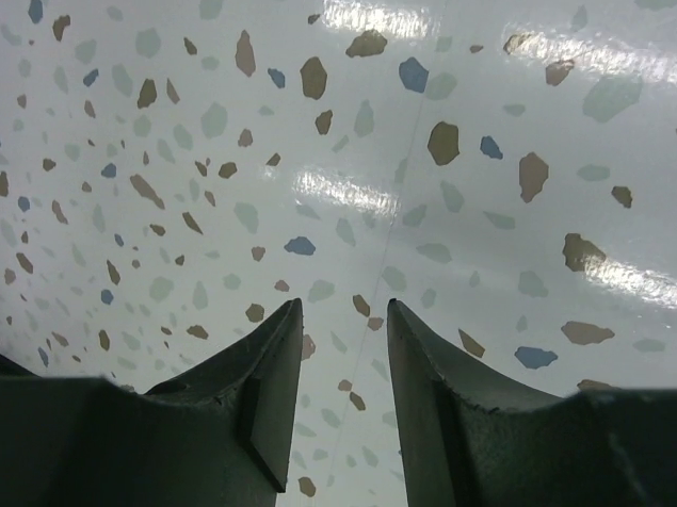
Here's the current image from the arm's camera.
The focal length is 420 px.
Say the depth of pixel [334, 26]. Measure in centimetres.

19.3 centimetres

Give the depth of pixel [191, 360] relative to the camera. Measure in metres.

0.311 metres

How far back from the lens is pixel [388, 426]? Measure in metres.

0.254 metres

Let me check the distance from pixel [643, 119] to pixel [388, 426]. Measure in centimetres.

20.4 centimetres

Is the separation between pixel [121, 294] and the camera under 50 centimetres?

yes

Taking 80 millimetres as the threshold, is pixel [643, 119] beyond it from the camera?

yes

